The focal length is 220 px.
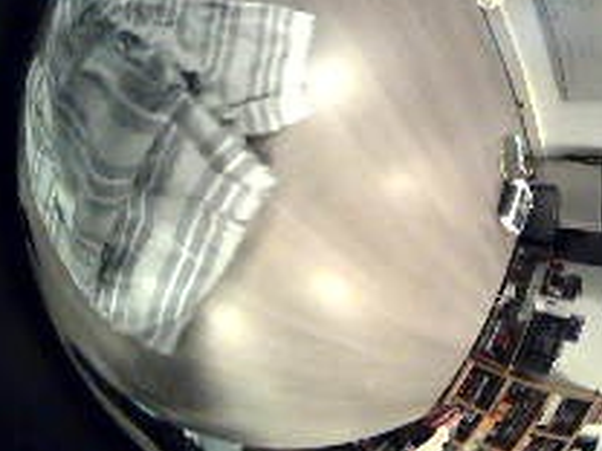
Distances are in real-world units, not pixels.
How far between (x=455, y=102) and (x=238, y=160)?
1.352ft

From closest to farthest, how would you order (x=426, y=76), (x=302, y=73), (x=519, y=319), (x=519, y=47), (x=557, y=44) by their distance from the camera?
(x=302, y=73), (x=426, y=76), (x=557, y=44), (x=519, y=47), (x=519, y=319)

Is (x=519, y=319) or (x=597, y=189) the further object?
(x=519, y=319)

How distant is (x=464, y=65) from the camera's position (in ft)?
0.939

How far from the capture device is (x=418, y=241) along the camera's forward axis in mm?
344

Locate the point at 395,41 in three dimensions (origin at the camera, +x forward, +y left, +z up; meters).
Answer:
(0.234, -0.119, 0.280)

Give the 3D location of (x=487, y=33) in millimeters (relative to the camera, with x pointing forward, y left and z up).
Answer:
(283, -475, 535)

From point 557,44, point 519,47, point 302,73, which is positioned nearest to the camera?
point 302,73

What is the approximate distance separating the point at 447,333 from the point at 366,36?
0.659 m

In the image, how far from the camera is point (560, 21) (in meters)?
0.208

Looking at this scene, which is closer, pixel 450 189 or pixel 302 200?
pixel 302 200

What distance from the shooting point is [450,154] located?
1.075ft

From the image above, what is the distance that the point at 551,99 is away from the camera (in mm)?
655

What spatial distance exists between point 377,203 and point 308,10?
0.915 ft

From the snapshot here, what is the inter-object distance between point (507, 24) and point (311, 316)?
6.085ft

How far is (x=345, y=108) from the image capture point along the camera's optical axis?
24.7 cm

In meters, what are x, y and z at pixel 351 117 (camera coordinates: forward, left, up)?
(0.253, -0.057, 0.136)

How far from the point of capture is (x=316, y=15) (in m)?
0.199

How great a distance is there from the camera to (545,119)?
822mm

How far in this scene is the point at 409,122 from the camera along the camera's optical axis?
0.920 ft

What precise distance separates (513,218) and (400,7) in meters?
0.633

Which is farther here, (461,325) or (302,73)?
(461,325)

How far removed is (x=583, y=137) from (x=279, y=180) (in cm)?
225.0
